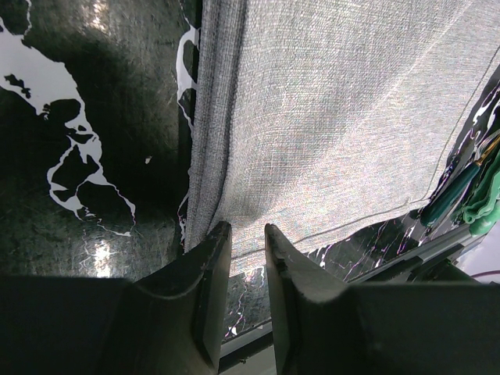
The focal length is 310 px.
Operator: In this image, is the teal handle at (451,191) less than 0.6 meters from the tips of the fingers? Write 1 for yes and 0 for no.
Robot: 1
